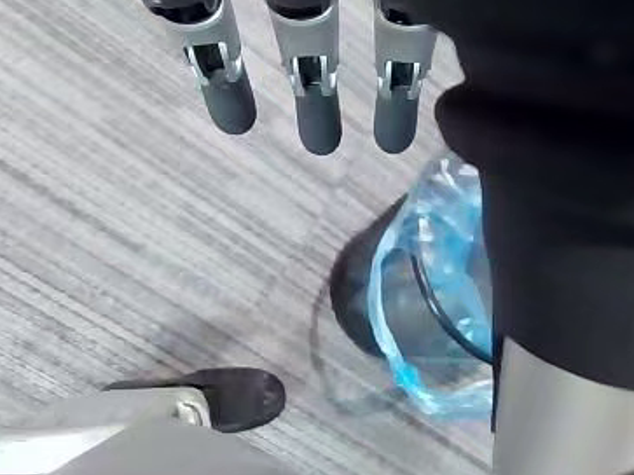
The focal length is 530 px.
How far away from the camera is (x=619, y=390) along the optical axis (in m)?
0.079

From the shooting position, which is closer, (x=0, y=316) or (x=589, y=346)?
(x=589, y=346)

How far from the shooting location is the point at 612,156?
5.6 centimetres

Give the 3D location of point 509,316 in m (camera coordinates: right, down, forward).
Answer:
(0.033, 0.014, 0.087)

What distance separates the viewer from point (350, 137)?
2.283 ft

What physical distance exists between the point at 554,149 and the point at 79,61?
64.6 centimetres

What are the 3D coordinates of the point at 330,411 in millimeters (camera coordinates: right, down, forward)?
(18, 199, 620)

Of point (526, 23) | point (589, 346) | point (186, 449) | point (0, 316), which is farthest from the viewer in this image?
point (0, 316)

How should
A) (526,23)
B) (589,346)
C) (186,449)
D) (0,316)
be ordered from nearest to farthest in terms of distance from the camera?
1. (526,23)
2. (589,346)
3. (186,449)
4. (0,316)

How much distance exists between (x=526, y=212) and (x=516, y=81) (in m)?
0.020

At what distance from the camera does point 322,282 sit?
25.47 inches

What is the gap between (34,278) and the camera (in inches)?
22.32

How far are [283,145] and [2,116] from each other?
0.907 feet

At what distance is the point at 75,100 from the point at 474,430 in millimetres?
601

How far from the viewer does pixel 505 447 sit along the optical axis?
104 millimetres

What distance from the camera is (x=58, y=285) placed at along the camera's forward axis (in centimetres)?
57.1

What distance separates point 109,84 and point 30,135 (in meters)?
0.092

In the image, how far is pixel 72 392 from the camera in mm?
558

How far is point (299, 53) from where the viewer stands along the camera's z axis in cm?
14.2

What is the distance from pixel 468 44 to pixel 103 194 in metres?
0.588

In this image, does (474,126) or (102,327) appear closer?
(474,126)

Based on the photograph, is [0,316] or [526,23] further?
[0,316]

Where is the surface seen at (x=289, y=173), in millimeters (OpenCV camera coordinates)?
(-32, -78, 661)
